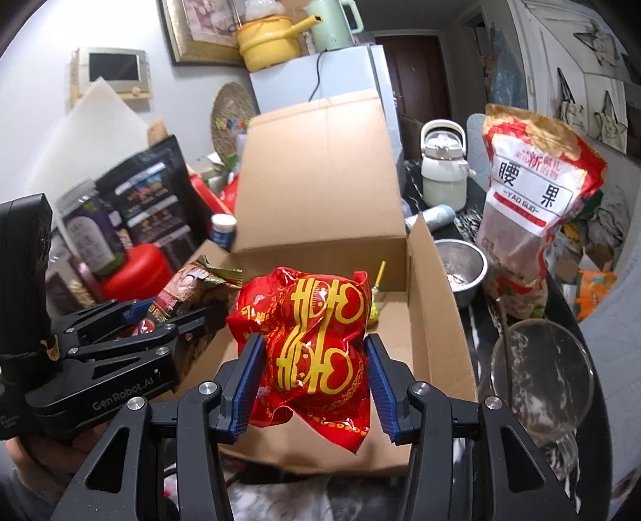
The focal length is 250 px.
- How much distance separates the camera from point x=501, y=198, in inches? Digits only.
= 8.7
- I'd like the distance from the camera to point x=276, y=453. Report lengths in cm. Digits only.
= 18.5
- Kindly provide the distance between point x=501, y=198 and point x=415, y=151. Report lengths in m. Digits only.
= 0.780
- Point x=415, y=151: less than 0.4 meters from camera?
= nope
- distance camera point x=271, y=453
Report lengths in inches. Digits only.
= 7.3
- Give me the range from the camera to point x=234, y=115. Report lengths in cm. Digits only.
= 55.3
